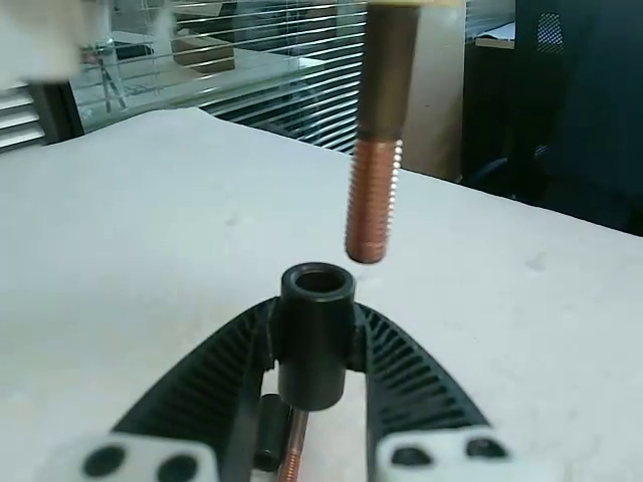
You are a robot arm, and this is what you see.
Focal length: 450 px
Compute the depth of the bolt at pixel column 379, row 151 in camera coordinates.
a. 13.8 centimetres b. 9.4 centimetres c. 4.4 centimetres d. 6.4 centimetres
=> b.
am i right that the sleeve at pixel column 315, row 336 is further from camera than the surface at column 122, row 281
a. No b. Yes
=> a.
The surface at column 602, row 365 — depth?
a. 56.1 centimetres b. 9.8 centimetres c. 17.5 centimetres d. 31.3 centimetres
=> d.
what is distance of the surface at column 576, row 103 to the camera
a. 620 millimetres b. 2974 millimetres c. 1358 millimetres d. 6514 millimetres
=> a.
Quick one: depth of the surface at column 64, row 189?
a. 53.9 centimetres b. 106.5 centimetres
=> a.
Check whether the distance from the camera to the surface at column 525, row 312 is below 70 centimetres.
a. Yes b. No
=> a.
